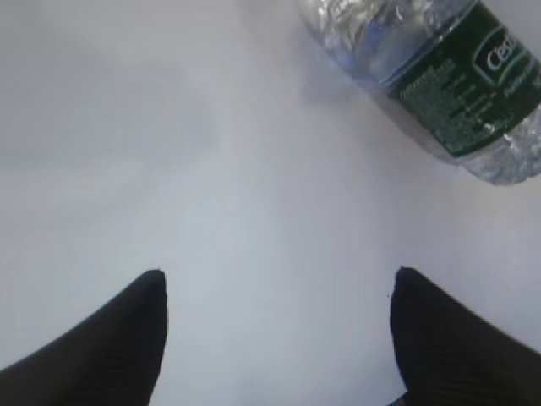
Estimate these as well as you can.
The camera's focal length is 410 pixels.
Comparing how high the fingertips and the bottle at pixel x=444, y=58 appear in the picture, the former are lower.
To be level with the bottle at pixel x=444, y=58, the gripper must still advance 0.098m.
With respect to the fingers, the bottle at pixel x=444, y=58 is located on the right.
